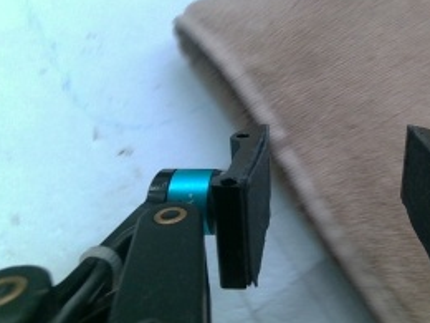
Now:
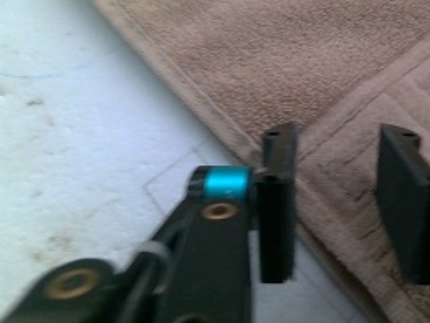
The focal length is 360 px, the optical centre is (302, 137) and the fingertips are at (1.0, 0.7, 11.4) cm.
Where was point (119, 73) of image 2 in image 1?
[202, 133]
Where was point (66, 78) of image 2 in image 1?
[154, 131]
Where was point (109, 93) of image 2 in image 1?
[192, 152]
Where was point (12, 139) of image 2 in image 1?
[103, 186]
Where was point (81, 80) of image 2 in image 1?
[168, 134]
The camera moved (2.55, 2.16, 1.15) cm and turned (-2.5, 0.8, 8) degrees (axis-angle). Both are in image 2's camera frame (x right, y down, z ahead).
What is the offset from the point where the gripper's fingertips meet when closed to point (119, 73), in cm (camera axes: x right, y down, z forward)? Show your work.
In image 1: (202, 133)
Lens distortion: small
Without the rotation = (202, 133) rotated by (2.5, -0.8, -8) degrees = (196, 132)
Parallax in x = 196 - 119 = 77 px
Pixels from centre = 196 - 302 = -106 px
Depth = (focal length · move right - pixels from centre · move ahead) / parallax = (360 · 2.55 - (-106) · 1.15) / 77 = (918 - (-121.9)) / 77 = 1039.9 / 77 = 13.5 cm
Right of the camera = (x - centre x) · depth / focal length = (119 - 302) · 13.5 / 360 = -6.9 cm
Down from the camera = (y - centre y) · depth / focal length = (73 - 137) · 13.5 / 360 = -2.4 cm
Offset = (right, down, depth) - fingertips = (-6.9, -2.4, 13.5) - (1.0, 0.7, 11.4) = (-7.9, -3.1, 2.1) cm
Would the fingertips close on that exact spot? no
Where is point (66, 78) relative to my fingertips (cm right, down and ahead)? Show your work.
In image 1: (154, 131)
Lens distortion: small
Without the rotation = (154, 131) rotated by (2.5, -0.8, -8) degrees = (148, 136)
Parallax in x = 148 - 66 = 82 px
Pixels from centre = 148 - 302 = -154 px
Depth = (focal length · move right - pixels from centre · move ahead) / parallax = (360 · 2.55 - (-154) · 1.15) / 82 = (918 - (-177.1)) / 82 = 1095.1 / 82 = 13.4 cm
Right of the camera = (x - centre x) · depth / focal length = (66 - 302) · 13.4 / 360 = -8.8 cm
Down from the camera = (y - centre y) · depth / focal length = (78 - 137) · 13.4 / 360 = -2.2 cm
Offset = (right, down, depth) - fingertips = (-8.8, -2.2, 13.4) - (1.0, 0.7, 11.4) = (-9.8, -2.9, 2.0) cm
Would the fingertips close on that exact spot? no
